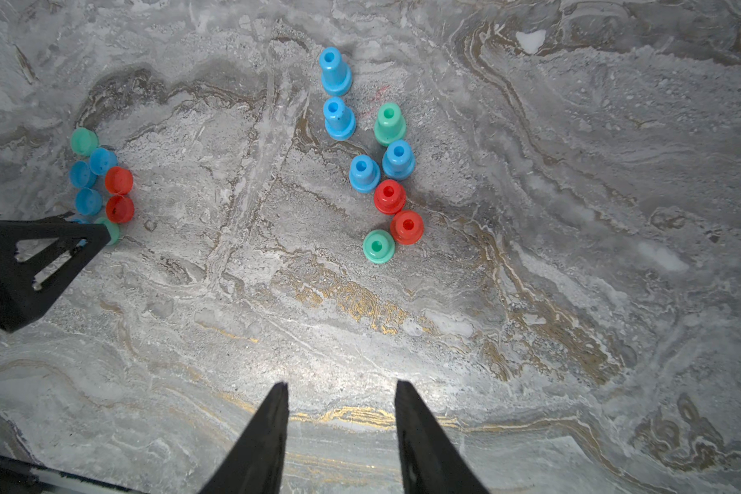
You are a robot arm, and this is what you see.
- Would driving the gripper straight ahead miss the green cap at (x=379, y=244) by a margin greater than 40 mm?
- no
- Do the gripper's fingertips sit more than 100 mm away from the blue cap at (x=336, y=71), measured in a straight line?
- yes
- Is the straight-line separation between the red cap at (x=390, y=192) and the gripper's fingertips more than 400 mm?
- no
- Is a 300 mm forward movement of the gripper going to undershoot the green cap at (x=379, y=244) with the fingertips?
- no
